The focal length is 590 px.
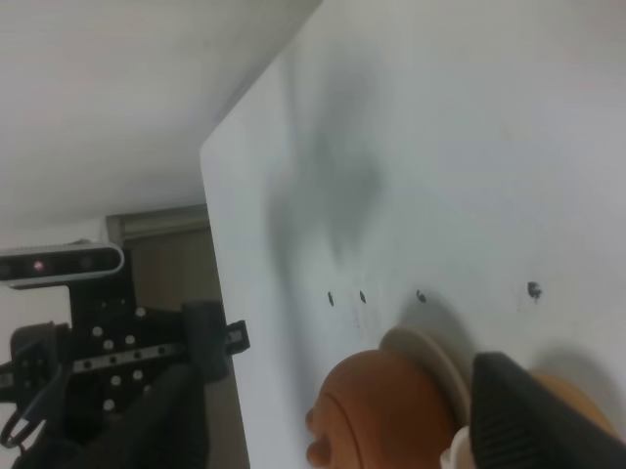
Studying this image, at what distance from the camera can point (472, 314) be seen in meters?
0.33

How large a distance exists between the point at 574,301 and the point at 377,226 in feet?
0.62

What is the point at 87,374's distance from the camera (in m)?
0.34

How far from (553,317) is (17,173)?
750mm

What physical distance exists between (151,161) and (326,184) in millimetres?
423

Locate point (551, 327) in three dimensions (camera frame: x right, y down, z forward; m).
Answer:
(0.111, 0.042, 0.276)

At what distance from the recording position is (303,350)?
1.988 ft

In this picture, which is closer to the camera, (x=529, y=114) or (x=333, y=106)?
(x=529, y=114)

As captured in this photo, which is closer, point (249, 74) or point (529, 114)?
point (529, 114)

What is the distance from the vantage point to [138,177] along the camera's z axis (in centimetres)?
91.4

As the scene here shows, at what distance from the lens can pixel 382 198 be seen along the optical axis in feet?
1.39

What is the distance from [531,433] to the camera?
90 millimetres

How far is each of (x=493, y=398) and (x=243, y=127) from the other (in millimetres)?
685

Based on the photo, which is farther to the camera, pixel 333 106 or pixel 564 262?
pixel 333 106

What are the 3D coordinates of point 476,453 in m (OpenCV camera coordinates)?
(0.033, 0.042, 0.117)

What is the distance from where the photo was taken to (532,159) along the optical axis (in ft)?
0.91

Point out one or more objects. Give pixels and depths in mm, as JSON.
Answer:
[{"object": "teapot", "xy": [390, 413], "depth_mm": 317}]

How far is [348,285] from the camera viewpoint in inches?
19.11
